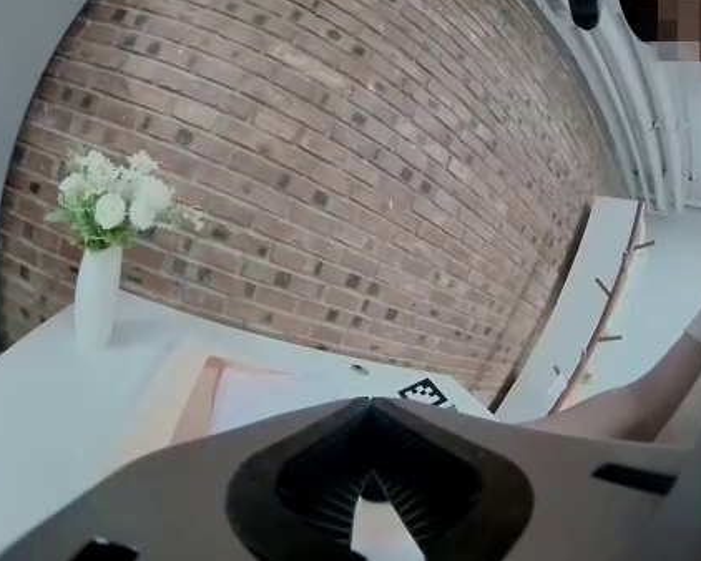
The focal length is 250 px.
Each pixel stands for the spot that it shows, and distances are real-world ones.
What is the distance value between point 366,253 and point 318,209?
7.22 inches

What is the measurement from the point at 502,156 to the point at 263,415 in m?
1.059

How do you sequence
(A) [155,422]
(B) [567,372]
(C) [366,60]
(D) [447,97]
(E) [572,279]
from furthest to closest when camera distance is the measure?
(E) [572,279] → (B) [567,372] → (D) [447,97] → (C) [366,60] → (A) [155,422]

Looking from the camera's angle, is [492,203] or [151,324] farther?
[492,203]

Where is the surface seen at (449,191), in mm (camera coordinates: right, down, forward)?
(315, -287, 739)

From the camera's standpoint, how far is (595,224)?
0.966 metres

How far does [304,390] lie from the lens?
20.39 inches

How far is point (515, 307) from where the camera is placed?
1.041 meters

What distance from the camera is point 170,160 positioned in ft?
1.584

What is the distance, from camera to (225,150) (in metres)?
0.517

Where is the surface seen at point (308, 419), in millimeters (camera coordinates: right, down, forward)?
(-17, 52, 88)

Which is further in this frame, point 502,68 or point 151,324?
point 502,68

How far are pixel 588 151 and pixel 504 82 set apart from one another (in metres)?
0.823

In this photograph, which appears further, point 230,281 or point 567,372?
point 567,372

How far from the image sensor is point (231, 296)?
24.54 inches

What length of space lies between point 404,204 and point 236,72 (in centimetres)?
56.2

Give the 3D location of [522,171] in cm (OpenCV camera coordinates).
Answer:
(68.2, -43.8, 82.0)

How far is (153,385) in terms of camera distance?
291 mm

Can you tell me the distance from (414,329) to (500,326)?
50.5 cm

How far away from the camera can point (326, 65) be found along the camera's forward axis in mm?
518

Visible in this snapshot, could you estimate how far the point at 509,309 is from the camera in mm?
1025

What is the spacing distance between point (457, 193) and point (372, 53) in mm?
494

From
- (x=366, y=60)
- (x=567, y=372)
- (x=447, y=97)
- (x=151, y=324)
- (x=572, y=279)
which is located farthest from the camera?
(x=572, y=279)
